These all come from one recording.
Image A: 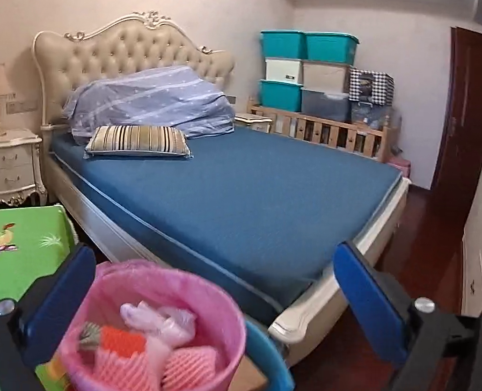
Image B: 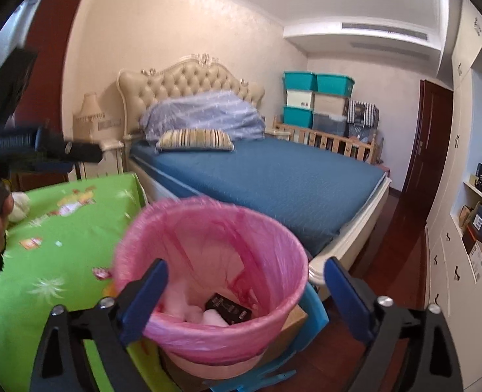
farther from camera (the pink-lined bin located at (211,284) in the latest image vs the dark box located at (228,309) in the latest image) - The pink-lined bin.
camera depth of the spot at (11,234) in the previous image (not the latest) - 0.4 m.
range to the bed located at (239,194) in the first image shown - 1.1 m.
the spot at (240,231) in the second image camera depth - 0.3 m.
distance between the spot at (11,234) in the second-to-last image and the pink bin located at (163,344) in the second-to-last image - 0.4 m.
